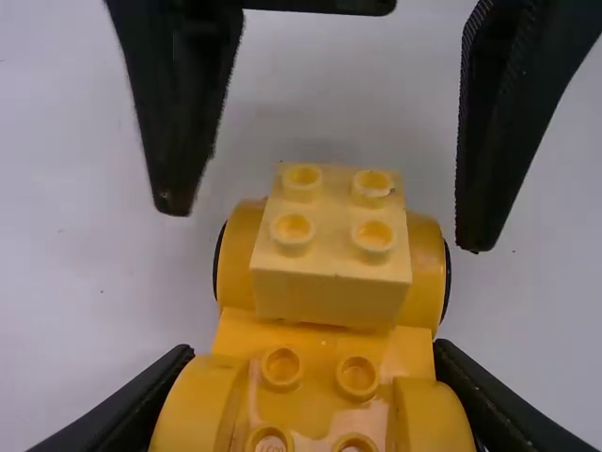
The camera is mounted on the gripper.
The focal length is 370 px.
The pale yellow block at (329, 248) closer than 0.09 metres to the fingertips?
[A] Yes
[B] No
A
